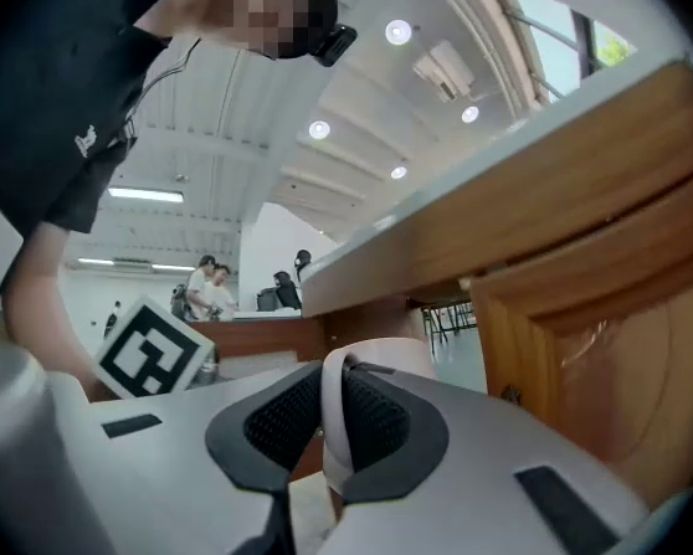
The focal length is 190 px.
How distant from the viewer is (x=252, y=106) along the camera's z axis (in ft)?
4.487

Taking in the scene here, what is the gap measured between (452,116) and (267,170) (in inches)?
231.59

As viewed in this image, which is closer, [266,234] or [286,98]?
[286,98]

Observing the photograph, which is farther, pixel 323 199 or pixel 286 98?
pixel 323 199

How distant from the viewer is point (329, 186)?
22.097 ft

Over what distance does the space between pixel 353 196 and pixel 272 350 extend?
8161mm

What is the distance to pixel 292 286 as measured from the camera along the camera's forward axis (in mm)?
2114

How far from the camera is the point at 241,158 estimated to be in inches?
71.90

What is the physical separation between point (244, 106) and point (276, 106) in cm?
34.3

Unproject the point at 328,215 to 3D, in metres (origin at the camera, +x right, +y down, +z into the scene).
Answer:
(-0.821, -2.890, 8.395)

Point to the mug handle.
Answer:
[334, 447]

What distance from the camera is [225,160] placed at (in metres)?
1.965

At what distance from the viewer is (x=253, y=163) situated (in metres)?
1.953

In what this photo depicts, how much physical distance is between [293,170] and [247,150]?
14.726ft

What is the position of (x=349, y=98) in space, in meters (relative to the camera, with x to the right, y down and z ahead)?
(0.156, -4.610, 3.699)

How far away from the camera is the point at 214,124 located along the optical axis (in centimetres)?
141.2

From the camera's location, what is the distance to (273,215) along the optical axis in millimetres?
3970

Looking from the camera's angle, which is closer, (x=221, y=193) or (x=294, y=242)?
(x=221, y=193)
